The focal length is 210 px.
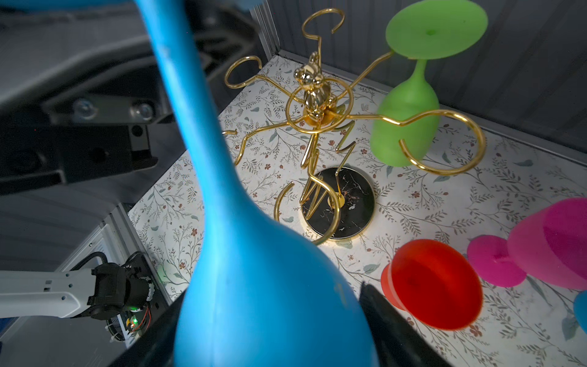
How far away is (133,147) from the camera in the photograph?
112 millimetres

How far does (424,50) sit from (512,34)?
0.32m

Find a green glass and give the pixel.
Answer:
(407,101)

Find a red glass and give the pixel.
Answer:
(435, 283)

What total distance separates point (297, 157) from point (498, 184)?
40.1cm

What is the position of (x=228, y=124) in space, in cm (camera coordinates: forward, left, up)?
(66.6, 17.4, 16.3)

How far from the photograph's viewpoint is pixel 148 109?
0.09 metres

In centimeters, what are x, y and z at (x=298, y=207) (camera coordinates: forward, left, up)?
(48.0, -3.7, -6.3)

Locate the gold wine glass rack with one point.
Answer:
[339, 203]

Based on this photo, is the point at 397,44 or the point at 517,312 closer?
the point at 397,44

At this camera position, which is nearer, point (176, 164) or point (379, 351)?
point (379, 351)

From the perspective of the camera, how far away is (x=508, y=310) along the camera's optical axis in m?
0.31

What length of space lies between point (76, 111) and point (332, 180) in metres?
0.43

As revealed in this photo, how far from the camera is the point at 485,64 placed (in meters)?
0.39

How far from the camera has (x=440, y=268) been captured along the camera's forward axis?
27.0 cm

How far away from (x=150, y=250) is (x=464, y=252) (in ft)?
2.31

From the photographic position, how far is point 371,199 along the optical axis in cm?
41.8

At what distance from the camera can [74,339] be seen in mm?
515

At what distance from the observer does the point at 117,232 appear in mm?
620

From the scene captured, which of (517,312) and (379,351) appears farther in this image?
(517,312)
